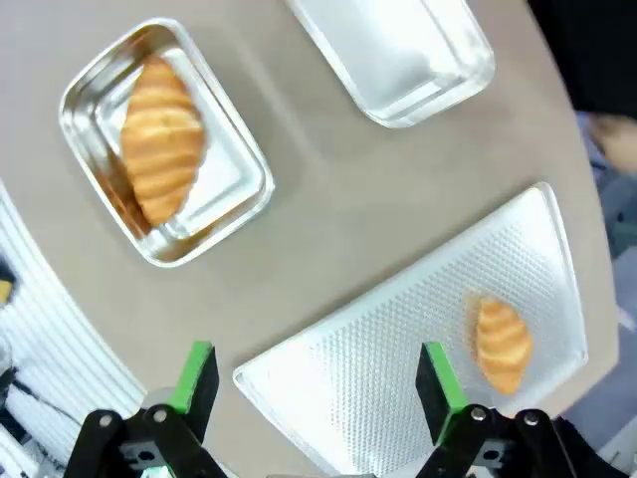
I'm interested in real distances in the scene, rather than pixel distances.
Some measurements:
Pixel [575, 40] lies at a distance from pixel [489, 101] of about 0.194 meters.
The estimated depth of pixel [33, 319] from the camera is 0.481 meters.
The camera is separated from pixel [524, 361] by 0.350 meters.
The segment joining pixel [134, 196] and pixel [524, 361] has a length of 0.441 meters.
